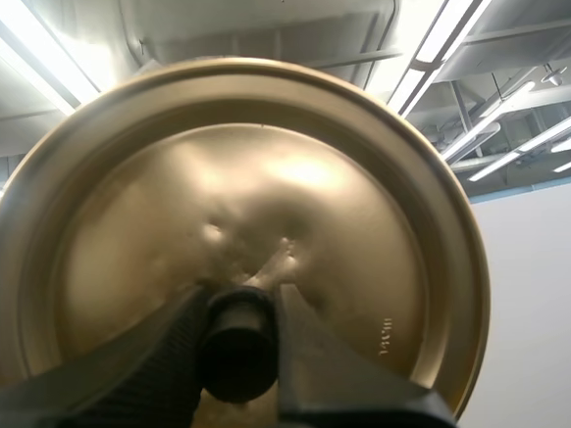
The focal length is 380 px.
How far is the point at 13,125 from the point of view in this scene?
2197mm

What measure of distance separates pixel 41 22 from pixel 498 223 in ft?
5.239

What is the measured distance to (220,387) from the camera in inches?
4.39

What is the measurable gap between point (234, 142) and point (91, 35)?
2004 mm

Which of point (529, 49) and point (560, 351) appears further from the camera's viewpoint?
point (529, 49)

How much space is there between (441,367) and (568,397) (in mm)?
497

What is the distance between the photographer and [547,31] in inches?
90.50

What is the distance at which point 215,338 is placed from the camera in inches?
4.33

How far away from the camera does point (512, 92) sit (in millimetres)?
2893

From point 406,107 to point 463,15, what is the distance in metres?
0.885

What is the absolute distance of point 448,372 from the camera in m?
0.141

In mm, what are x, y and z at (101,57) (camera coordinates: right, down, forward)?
(-896, -765, 1848)

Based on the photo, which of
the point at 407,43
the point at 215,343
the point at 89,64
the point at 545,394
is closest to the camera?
the point at 215,343

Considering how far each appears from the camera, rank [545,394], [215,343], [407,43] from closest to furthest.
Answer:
[215,343] < [545,394] < [407,43]

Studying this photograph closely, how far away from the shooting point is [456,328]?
14.2 cm

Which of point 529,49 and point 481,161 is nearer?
point 529,49

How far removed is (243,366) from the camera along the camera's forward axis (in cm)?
11.1

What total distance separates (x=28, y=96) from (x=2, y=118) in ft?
0.945

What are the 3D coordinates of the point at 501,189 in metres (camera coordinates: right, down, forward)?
(2.389, -0.271, 4.184)

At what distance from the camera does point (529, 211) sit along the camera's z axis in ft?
1.758

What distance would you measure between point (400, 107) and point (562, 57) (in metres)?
1.177

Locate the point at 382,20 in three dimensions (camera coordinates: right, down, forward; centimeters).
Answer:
(50.2, -101.1, 197.4)
